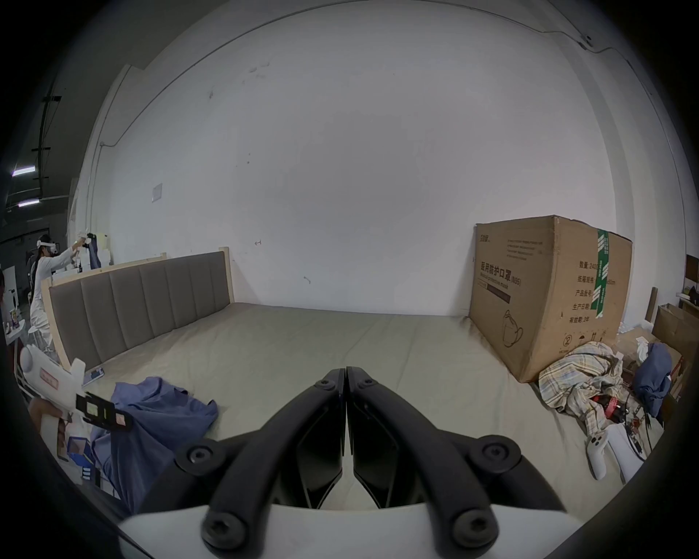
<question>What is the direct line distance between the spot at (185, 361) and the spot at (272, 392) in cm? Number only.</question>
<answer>38.9</answer>
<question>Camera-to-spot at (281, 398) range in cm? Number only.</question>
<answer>46.8</answer>
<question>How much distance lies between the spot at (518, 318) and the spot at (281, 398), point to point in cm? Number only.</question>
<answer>75.8</answer>
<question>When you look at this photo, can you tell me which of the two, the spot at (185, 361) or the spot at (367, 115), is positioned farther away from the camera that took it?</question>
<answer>spot at (367, 115)</answer>
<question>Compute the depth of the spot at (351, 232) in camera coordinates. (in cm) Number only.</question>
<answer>107.8</answer>
